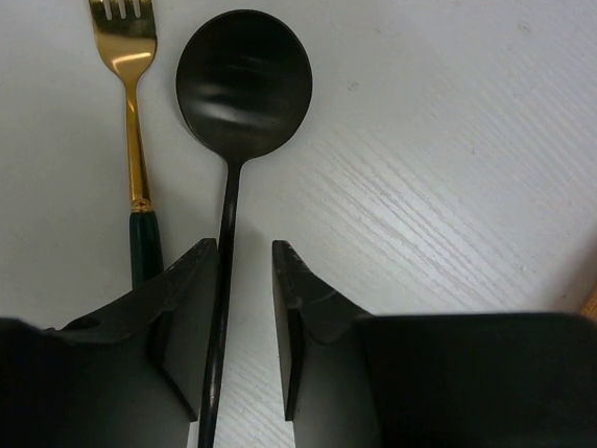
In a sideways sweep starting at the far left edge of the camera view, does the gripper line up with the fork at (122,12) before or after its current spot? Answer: before
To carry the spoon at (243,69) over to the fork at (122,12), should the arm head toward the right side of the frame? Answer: no
